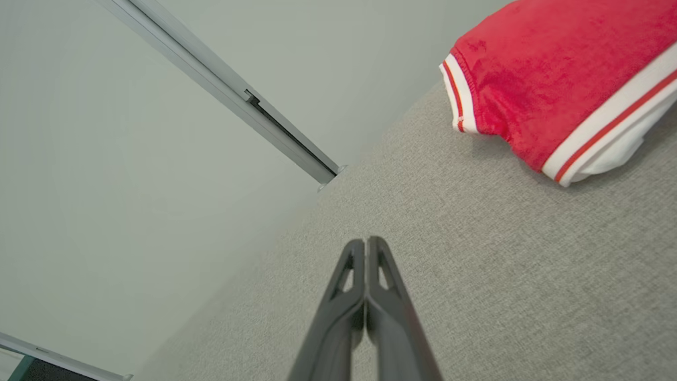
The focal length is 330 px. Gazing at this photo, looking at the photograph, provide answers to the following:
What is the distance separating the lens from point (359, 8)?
1.851ft

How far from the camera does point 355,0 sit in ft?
1.831

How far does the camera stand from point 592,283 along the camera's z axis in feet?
0.483

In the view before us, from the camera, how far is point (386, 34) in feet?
1.922

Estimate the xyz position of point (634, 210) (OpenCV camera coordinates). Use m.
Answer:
(0.147, 0.009, 0.151)

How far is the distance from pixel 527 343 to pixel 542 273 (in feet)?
0.128

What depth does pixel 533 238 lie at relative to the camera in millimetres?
182

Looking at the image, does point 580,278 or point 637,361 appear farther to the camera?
point 580,278

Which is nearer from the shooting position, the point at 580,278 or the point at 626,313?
the point at 626,313

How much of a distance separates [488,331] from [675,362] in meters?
0.078

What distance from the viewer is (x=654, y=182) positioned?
0.499 ft

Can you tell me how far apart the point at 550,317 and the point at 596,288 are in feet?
0.083

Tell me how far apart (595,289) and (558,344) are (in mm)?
32

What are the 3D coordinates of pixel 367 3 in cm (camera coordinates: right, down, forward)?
(4.9, -30.7, 56.3)

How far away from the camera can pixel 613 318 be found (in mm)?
132

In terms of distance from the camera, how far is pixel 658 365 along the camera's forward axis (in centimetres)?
11.1

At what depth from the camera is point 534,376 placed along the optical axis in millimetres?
141

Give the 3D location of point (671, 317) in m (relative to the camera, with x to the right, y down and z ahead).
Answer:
(0.135, 0.051, 0.117)

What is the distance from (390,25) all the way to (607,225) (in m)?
0.521

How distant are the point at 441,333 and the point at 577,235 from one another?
94mm
